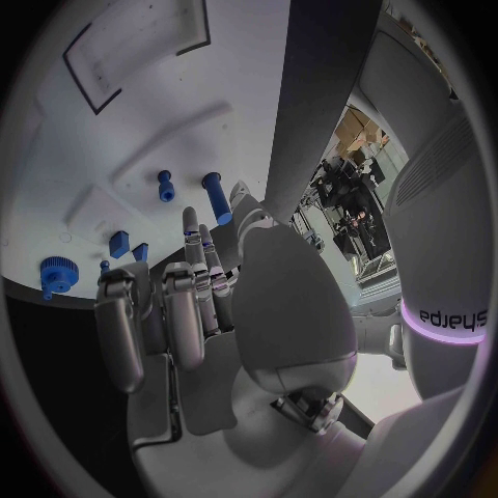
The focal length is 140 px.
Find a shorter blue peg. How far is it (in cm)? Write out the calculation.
Position in the image: (164, 186)
Edge pixels: (165, 170), (167, 201)
Apparent size = sqrt((167 - 165)**2 + (201 - 170)**2) = 31 px
Physical size ~ 2.3 cm
Distance = focal length * physical size / apparent size = 140 * 2.3 / 31 = 10.4 cm
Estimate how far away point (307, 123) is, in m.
0.15
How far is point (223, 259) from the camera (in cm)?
43.7
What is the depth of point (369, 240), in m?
2.15
